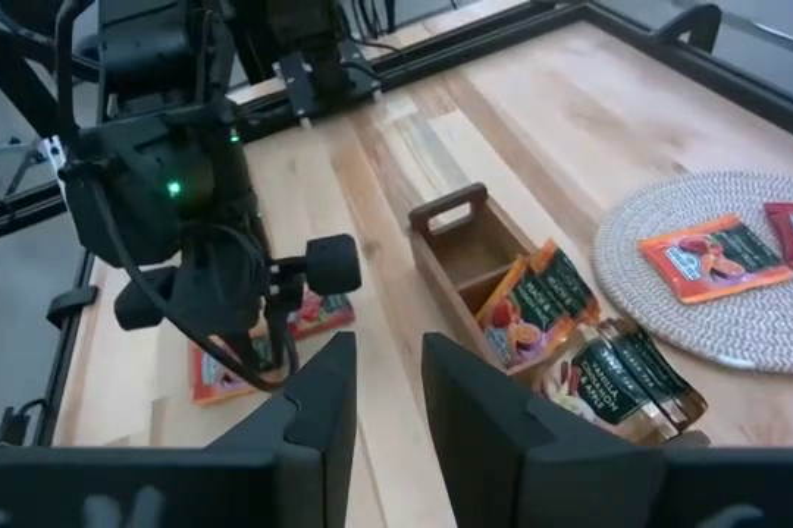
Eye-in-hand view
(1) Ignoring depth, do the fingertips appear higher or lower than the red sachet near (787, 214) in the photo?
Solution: lower
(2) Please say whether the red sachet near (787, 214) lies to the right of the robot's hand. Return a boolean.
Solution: true
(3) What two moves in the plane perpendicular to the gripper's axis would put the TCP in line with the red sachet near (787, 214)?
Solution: 32.4 centimeters right / 3.3 centimeters down
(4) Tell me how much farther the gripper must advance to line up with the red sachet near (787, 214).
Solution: 25.4 centimeters
